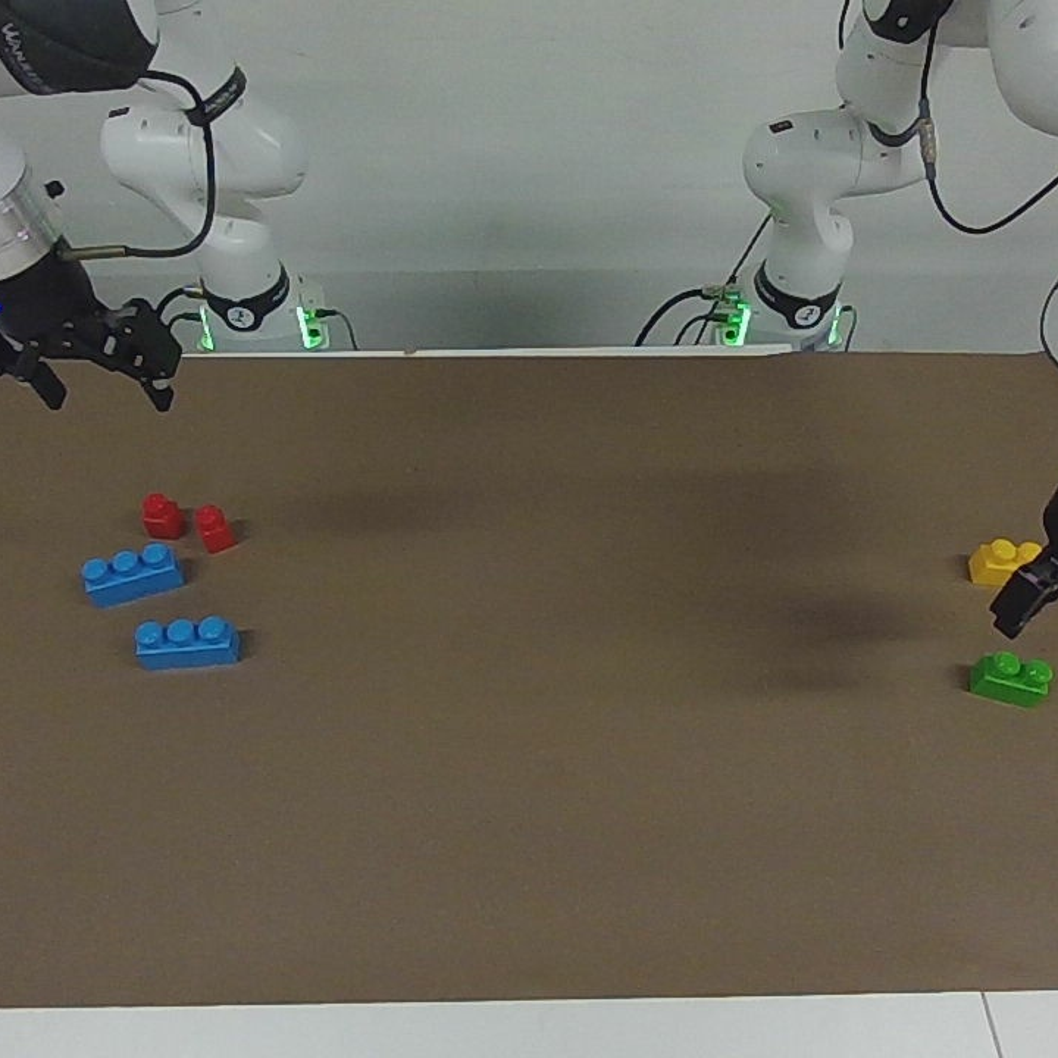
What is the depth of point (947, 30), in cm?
81.7
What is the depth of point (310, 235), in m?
1.82
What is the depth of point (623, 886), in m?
0.84
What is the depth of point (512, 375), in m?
1.22
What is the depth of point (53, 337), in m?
0.65
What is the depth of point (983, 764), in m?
0.91
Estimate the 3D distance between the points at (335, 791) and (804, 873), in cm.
45.6
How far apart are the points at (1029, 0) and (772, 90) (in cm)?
97.8
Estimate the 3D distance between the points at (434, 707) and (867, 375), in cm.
74.1
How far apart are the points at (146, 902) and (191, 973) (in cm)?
8.0
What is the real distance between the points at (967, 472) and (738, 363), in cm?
32.6
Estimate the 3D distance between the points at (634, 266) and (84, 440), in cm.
119.1
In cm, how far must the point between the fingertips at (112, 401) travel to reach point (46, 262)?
16.0
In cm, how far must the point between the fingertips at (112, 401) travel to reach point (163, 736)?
36.7
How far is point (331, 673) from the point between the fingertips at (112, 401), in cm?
36.8
